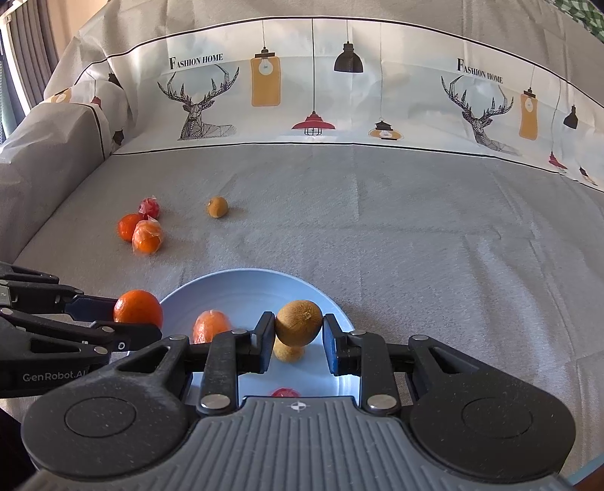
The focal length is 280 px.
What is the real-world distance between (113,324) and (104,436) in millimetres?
126

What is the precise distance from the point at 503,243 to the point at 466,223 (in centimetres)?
6.0

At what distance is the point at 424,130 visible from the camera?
1.591 feet

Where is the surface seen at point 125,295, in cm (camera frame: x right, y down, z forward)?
(-12.3, 3.0, 17.2)

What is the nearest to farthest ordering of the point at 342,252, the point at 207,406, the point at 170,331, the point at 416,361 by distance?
the point at 207,406 → the point at 416,361 → the point at 170,331 → the point at 342,252

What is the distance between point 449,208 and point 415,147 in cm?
16.4

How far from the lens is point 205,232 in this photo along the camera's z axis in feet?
1.11

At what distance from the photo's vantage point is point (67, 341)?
94 mm

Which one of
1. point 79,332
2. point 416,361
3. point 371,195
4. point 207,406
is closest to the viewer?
point 207,406

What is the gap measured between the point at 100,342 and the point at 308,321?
4.50 inches

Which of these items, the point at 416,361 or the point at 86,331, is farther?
the point at 86,331

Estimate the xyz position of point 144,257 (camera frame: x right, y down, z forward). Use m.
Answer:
(-0.193, 0.005, 0.314)

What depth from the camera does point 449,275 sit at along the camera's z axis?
28.0cm

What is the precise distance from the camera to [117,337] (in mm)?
135

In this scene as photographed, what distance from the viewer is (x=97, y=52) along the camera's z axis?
42.4 cm

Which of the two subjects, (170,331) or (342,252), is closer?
(170,331)

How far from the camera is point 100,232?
34.4 cm

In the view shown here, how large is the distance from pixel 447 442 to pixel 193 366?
0.254 ft

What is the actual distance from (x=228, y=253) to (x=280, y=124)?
32.7 cm

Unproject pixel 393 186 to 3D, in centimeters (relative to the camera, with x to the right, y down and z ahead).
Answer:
(13.5, -9.6, 38.3)

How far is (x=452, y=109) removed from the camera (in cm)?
48.5

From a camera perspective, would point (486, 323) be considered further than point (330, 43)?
No

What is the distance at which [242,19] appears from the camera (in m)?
0.42
